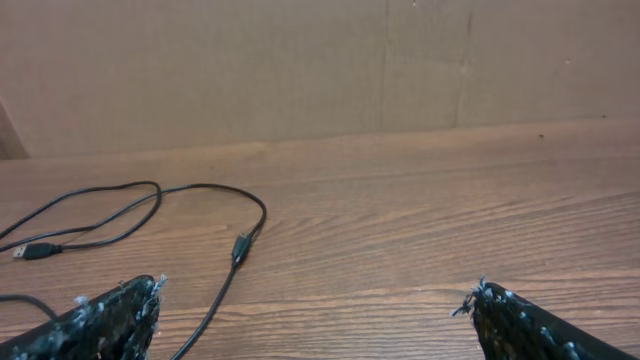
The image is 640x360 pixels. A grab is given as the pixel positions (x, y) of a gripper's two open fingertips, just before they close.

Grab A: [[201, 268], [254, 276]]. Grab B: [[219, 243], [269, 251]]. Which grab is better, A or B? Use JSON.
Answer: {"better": "B", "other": "slips"}

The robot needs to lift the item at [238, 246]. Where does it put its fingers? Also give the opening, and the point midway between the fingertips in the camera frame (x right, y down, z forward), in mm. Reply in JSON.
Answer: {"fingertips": [[228, 245], [259, 247]], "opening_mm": 37, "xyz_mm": [-86, 72, 360]}

